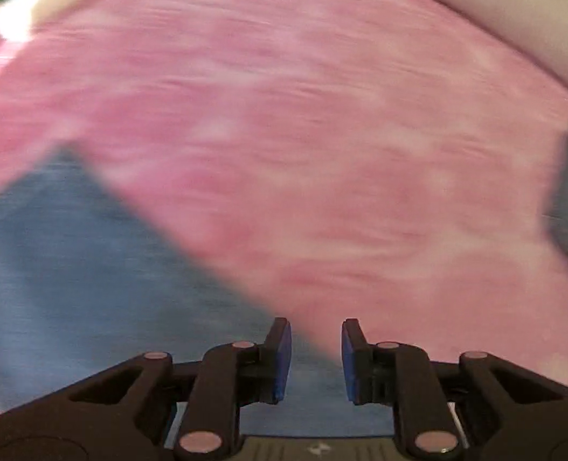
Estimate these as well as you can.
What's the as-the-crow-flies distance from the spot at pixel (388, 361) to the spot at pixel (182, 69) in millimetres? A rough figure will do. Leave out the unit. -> 344
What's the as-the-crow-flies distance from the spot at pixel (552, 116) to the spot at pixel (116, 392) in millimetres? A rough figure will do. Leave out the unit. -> 557
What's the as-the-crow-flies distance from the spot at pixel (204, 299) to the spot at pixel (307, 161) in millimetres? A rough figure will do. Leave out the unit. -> 140
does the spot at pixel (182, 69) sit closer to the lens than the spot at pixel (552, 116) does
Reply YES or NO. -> YES.
